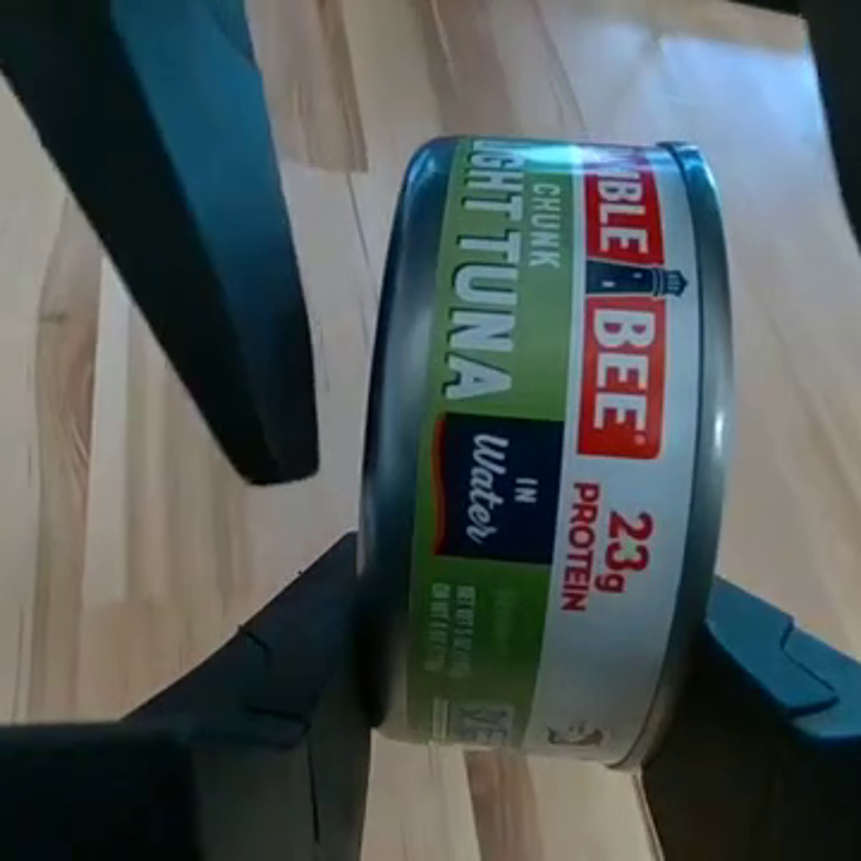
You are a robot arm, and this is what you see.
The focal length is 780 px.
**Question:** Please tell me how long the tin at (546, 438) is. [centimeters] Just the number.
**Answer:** 6.7

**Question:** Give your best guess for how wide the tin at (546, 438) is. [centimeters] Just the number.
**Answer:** 3.4

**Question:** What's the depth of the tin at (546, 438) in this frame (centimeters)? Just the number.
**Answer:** 7.2

